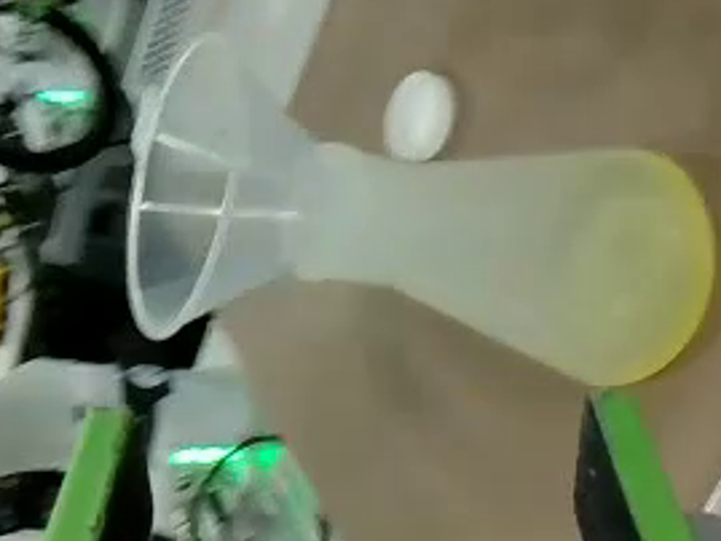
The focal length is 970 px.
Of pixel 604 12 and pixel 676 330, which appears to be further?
pixel 604 12

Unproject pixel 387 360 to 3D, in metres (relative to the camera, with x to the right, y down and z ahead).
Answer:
(0.016, 0.055, 0.585)

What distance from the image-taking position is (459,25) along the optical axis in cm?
56.7

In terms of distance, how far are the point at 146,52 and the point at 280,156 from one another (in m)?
0.621

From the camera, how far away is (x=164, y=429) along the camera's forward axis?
949 millimetres

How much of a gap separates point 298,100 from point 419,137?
19.2 centimetres

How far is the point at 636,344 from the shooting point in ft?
1.234

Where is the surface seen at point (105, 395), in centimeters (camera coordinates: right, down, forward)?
(-25.2, 12.6, 93.6)

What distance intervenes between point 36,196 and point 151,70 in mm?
1300

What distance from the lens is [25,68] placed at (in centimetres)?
195.2

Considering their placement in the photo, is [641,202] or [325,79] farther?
[325,79]

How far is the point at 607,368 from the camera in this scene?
1.272 feet

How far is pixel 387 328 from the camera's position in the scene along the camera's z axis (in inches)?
23.20

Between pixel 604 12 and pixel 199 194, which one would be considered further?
pixel 604 12

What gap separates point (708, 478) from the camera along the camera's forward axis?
375 millimetres

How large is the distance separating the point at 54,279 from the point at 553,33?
5.773 ft

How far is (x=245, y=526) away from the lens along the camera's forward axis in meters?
0.975
